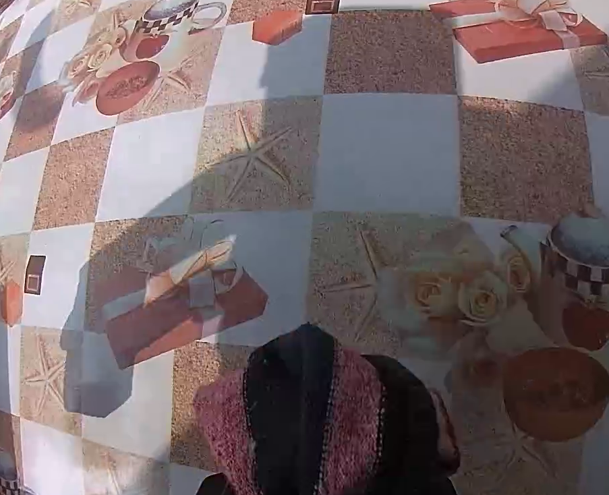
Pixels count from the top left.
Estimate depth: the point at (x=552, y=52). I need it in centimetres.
17.9 cm
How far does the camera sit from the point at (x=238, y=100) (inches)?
8.5 in
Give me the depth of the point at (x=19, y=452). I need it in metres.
0.210 m
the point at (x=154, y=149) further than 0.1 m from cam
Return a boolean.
True
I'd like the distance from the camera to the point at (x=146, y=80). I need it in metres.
0.239 m
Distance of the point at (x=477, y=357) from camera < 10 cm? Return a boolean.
False
